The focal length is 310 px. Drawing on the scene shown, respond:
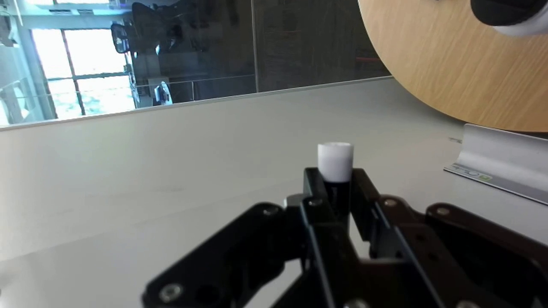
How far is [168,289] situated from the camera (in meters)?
0.082

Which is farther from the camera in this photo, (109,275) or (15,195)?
(15,195)

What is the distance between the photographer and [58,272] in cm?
24.9

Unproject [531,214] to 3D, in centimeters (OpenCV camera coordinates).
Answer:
(24.3, 5.7, 29.9)

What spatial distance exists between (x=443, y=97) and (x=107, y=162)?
2.145 ft

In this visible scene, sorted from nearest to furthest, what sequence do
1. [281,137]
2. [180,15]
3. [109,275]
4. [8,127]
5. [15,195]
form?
[109,275], [15,195], [281,137], [8,127], [180,15]

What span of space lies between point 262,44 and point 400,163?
1.874 meters

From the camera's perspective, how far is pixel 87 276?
0.796 ft

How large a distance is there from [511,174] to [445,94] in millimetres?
328

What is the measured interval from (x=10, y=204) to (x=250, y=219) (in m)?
0.451

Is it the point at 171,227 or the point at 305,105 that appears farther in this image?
the point at 305,105

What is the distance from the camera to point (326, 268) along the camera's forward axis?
0.271 feet

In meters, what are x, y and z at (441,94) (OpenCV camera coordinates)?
(0.341, -0.124, 0.649)

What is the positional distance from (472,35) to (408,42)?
135 mm

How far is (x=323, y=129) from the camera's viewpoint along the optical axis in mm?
649

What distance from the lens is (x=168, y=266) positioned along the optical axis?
0.249 m

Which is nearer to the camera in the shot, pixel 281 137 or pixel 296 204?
pixel 296 204

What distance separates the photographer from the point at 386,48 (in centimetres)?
73.9

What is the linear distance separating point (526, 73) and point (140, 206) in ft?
2.041

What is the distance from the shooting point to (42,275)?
248 millimetres

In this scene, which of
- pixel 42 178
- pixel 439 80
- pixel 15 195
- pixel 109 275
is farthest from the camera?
pixel 439 80

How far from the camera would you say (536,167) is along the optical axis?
13.28 inches

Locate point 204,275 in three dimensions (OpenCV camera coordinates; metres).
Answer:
(-0.020, 0.034, 0.087)
